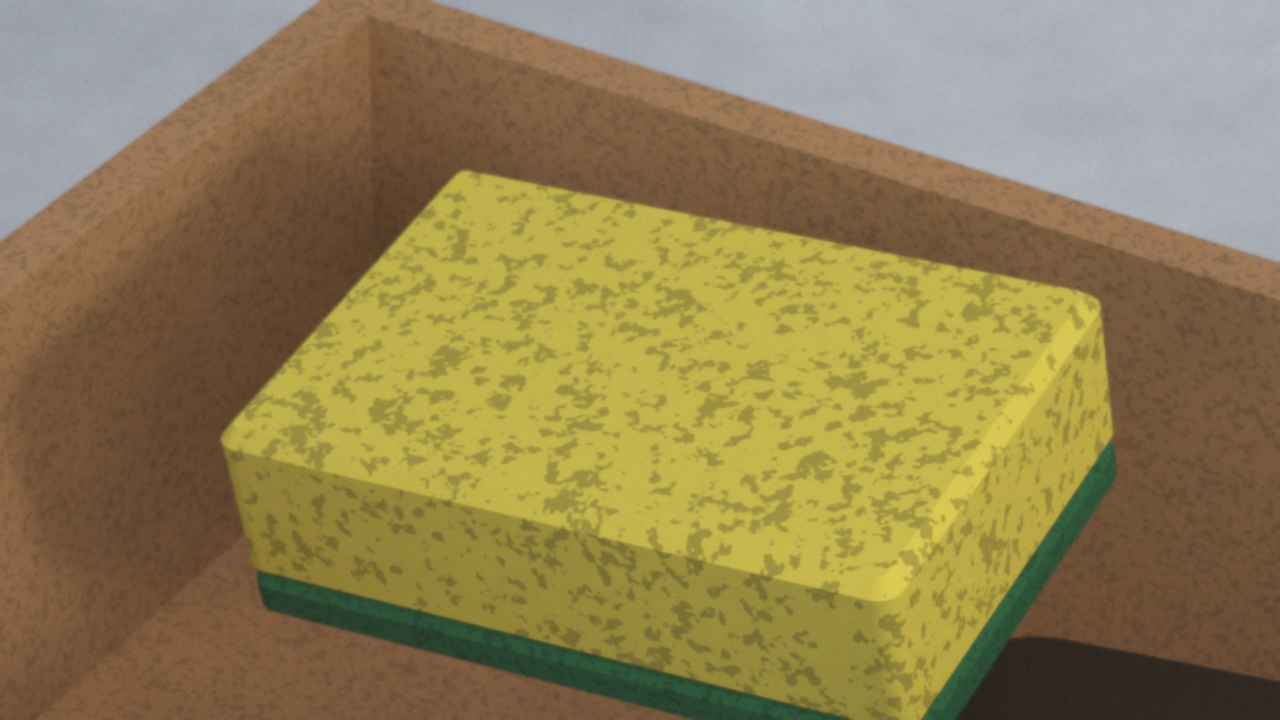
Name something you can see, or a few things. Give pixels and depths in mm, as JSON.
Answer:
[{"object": "sponge", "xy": [678, 458], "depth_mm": 542}]

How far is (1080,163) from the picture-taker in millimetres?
763

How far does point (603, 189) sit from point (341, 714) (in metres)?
0.085

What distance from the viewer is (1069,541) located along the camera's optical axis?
0.563 m

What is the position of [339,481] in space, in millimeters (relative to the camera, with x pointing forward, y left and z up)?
(553, 38, -15)

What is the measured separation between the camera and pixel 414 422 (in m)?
0.556

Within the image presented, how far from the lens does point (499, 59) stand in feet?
2.106

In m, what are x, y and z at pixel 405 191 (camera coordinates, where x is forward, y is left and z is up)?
(0.665, 0.035, 0.025)

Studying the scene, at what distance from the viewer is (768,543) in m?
0.526

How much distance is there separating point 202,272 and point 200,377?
0.057 ft

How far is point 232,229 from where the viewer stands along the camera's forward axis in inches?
25.00

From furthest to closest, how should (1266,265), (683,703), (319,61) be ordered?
(319,61), (1266,265), (683,703)

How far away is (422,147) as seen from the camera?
658mm

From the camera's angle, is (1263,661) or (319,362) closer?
(319,362)

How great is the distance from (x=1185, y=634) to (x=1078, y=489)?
7.1cm

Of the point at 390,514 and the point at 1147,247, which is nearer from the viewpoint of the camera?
the point at 390,514

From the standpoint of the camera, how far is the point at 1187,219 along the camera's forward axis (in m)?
0.749

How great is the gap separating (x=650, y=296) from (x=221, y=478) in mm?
108
